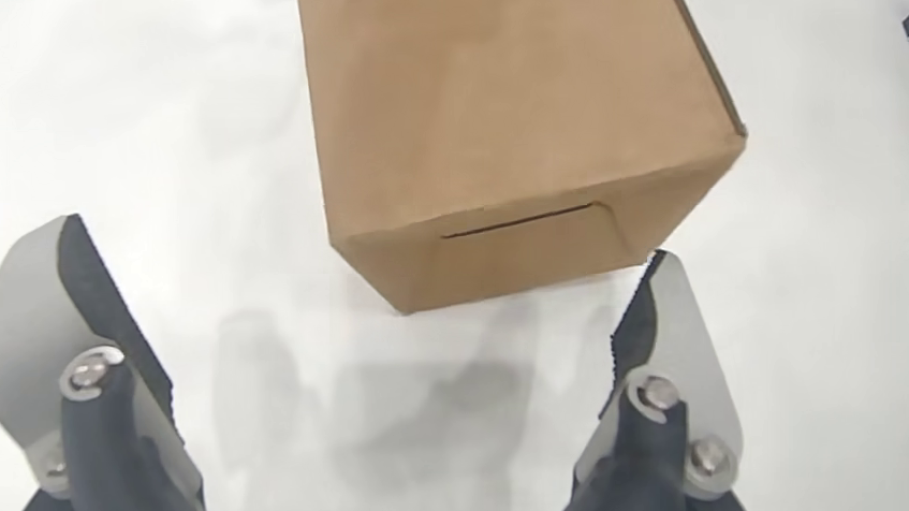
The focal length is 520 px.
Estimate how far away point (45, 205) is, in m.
0.207
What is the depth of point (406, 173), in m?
0.110
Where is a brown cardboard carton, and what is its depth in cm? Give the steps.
Pixel: (523, 110)
Edge pixels: (313, 119), (696, 33)
Span in the image = sqrt((696 - 313)^2 + (119 - 33)^2) = 393 px
Physical span: about 8.7 cm
Distance = focal length * physical span / span in the image = 520 * 8.7 / 393 = 11.5 cm
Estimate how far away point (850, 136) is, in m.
0.192
